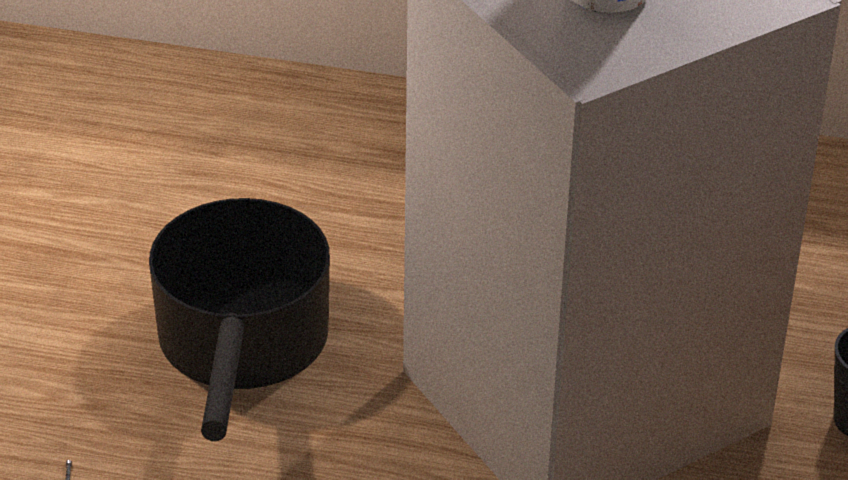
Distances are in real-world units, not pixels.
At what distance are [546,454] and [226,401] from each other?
27.9 cm

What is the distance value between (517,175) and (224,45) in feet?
2.612

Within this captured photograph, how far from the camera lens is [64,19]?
2.526 meters

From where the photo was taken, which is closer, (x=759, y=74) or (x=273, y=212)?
(x=759, y=74)

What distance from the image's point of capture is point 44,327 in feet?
7.084

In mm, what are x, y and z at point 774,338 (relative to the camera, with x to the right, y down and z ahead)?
(313, 88, 1992)

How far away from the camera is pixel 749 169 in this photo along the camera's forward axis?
1825 mm

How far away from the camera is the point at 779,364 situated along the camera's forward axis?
6.631 ft

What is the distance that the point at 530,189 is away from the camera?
177.2 centimetres

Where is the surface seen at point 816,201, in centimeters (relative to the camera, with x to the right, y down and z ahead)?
(40.8, -4.0, 232.2)

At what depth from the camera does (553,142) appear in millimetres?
1713

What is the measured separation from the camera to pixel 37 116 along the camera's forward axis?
7.913 ft

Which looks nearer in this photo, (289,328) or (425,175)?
(425,175)

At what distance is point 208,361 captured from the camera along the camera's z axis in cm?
208.0

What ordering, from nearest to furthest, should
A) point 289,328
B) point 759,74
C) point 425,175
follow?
1. point 759,74
2. point 425,175
3. point 289,328

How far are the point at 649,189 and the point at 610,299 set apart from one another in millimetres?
108

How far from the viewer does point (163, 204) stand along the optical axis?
2303 millimetres

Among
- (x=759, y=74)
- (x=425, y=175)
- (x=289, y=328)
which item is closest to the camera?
(x=759, y=74)

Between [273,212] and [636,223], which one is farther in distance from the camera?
[273,212]

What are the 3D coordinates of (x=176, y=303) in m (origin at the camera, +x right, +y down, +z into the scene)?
(-0.227, 0.058, 2.051)

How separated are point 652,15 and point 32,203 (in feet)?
2.669

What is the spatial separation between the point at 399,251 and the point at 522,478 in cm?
36.1

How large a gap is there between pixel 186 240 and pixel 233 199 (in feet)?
0.199
